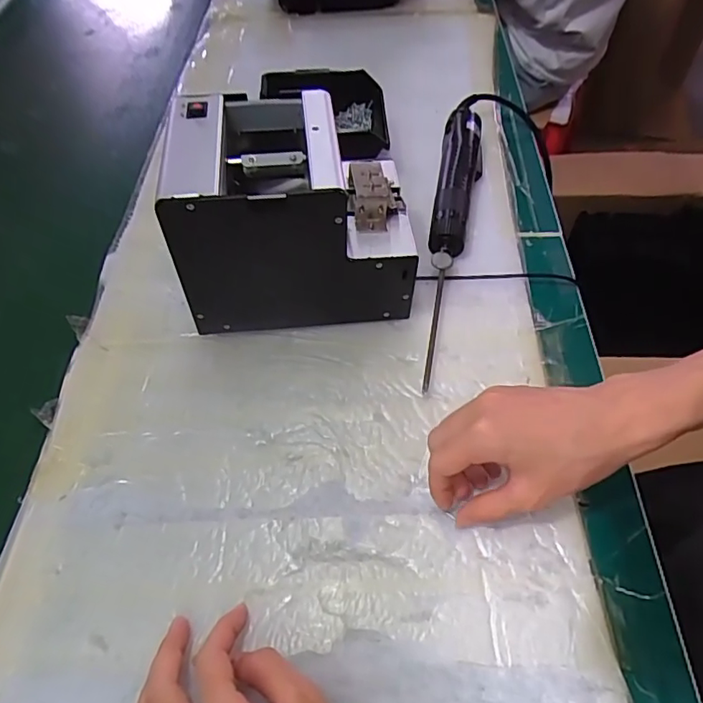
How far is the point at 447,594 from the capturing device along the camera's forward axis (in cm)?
33.3

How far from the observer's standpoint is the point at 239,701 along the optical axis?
0.871 ft

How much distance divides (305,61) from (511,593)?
0.708 m

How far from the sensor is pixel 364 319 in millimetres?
460

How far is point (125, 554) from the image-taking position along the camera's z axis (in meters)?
0.354

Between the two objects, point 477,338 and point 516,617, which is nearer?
point 516,617

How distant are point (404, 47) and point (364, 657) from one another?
0.726 meters

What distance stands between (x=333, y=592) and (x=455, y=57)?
682mm

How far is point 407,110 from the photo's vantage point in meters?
0.664

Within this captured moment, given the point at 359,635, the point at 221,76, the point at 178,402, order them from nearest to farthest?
1. the point at 359,635
2. the point at 178,402
3. the point at 221,76

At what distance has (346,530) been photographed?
1.175 ft

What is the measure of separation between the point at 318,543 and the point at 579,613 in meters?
0.166

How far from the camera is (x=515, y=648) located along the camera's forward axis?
1.032ft

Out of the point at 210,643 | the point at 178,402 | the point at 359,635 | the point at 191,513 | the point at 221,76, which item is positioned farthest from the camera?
the point at 221,76

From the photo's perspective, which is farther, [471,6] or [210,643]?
[471,6]

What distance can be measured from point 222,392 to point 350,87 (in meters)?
0.381

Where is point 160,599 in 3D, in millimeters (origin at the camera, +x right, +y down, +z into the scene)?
(-120, 156, 336)

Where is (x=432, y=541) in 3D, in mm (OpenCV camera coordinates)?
(54, 126, 354)

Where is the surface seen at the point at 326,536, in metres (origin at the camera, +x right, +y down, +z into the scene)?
(-0.017, 0.124, 0.357)

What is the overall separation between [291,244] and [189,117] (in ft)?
0.402

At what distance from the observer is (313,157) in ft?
1.228

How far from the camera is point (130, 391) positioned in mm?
426

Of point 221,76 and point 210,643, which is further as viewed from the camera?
point 221,76
